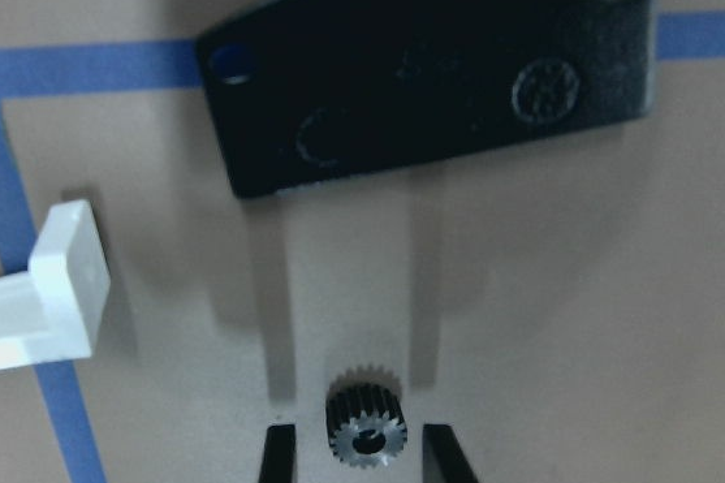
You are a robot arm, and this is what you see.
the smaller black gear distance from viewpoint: 16 cm
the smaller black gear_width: 2 cm
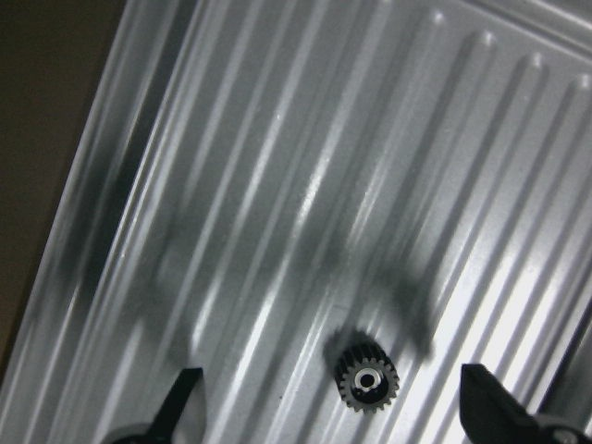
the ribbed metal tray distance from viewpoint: 15 cm
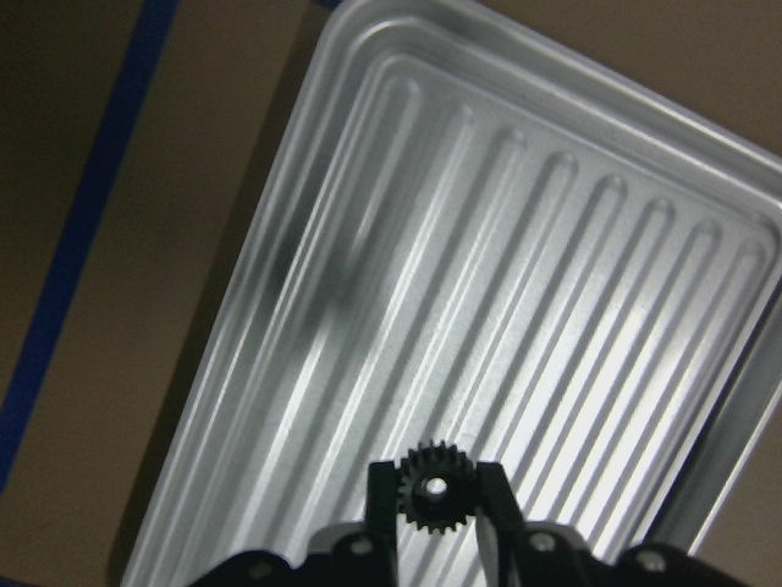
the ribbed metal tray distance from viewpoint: 20 cm
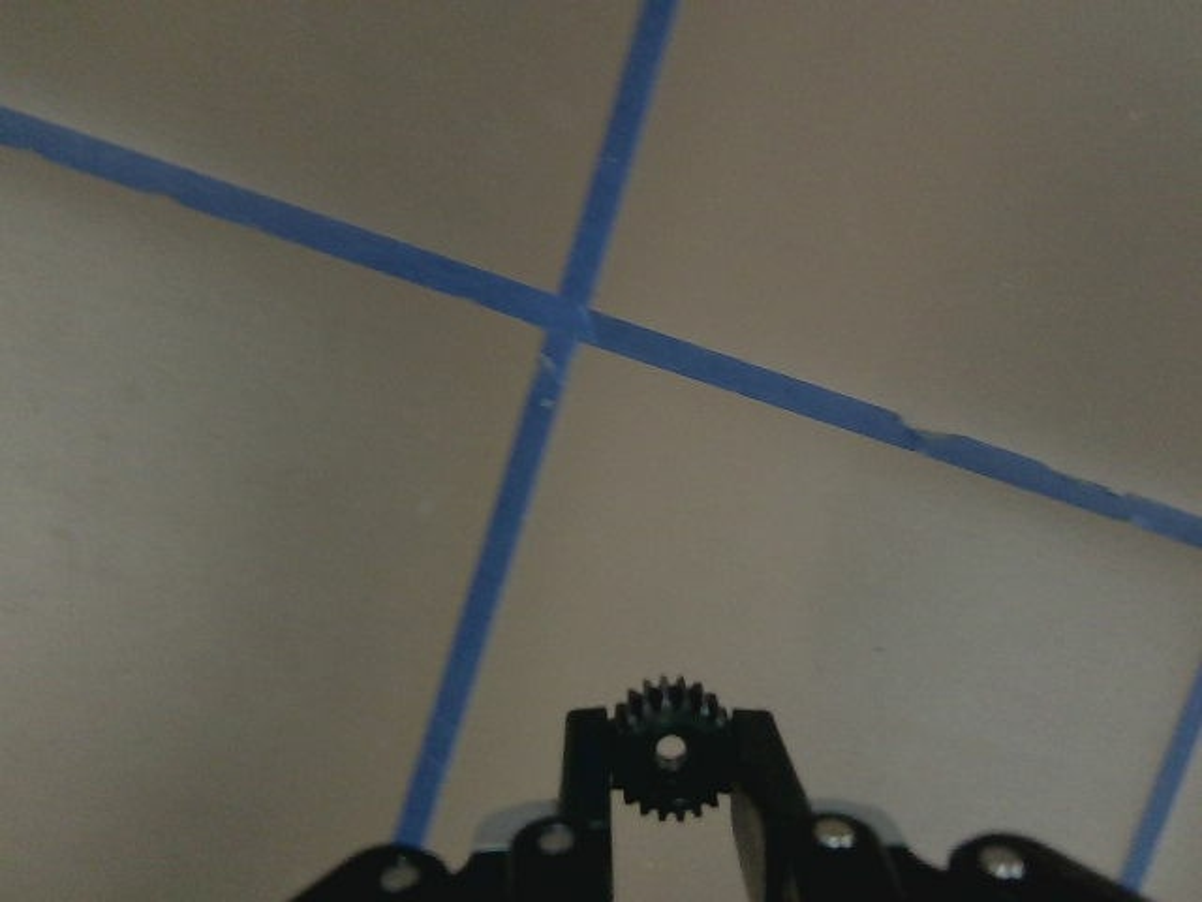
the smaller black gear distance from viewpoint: 15 cm
